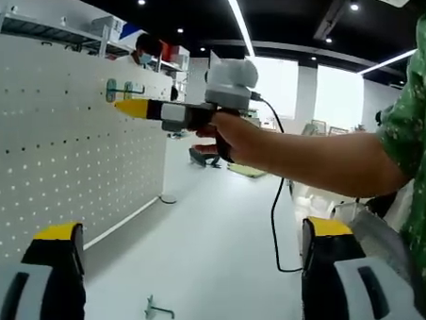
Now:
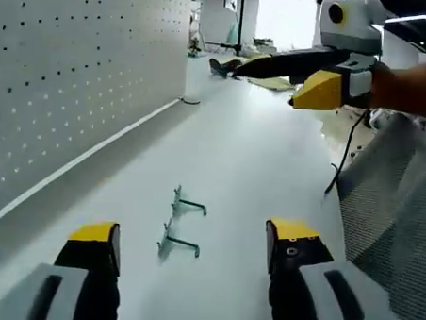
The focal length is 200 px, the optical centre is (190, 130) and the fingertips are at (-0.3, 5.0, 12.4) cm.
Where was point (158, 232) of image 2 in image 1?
out of view
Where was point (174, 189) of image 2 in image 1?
[147, 298]
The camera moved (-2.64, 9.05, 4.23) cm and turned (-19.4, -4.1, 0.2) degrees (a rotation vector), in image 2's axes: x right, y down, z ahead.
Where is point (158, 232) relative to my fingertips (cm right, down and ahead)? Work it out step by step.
Match in image 1: out of view, so can't triangulate
Depth ≈ 20.6 cm
Right of the camera ≈ -3.6 cm
Down from the camera ≈ 11.6 cm
Offset = (right, down, depth) − fingertips = (-3.6, 11.6, 20.6) − (-0.3, 5.0, 12.4) = (-3.3, 6.6, 8.2) cm
Between the fingers? no
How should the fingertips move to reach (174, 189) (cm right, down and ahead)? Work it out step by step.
Match in image 1: (147, 298)
Lens distortion: too large to triangulate
Depth ≈ 25.0 cm
Right of the camera = (x − centre x) × depth ÷ focal length = (174 − 190) × 25.0 ÷ 200 = -2.0 cm
Down from the camera = (y − centre y) × depth ÷ focal length = (189 − 130) × 25.0 ÷ 200 = 7.4 cm
Offset = (right, down, depth) − fingertips = (-2.0, 7.4, 25.0) − (-0.3, 5.0, 12.4) = (-1.7, 2.4, 12.6) cm
Between the fingers? no
